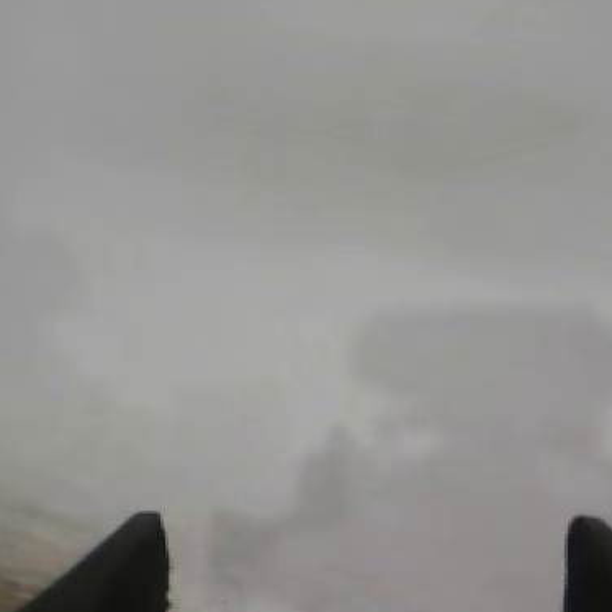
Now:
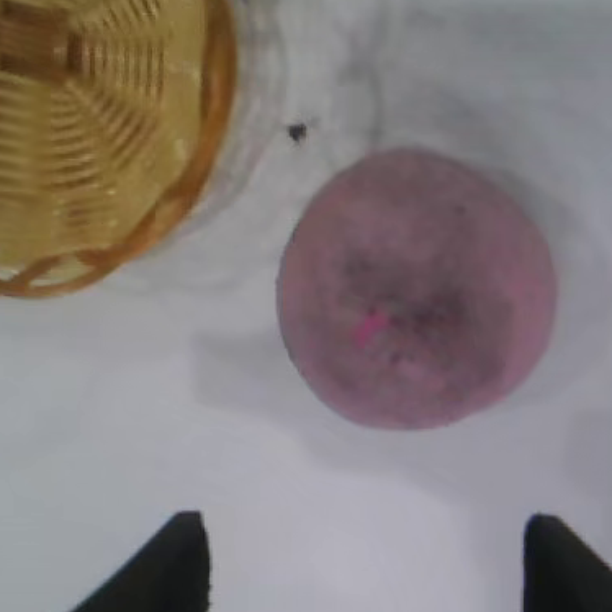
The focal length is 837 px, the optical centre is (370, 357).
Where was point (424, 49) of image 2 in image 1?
out of view
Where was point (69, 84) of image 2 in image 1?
out of view
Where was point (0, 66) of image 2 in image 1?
out of view
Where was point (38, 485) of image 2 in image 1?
out of view
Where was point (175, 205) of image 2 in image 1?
out of view
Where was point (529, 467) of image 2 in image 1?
out of view
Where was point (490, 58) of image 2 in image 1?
out of view
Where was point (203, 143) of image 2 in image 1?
out of view
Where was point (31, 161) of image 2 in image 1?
out of view
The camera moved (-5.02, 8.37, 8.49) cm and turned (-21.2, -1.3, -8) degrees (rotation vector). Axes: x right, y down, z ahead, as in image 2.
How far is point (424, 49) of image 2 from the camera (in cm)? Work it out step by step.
In image 1: out of view, so can't triangulate
Estimated depth ≈ 20.6 cm
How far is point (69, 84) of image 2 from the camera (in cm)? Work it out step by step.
In image 1: out of view, so can't triangulate
Estimated depth ≈ 21.1 cm
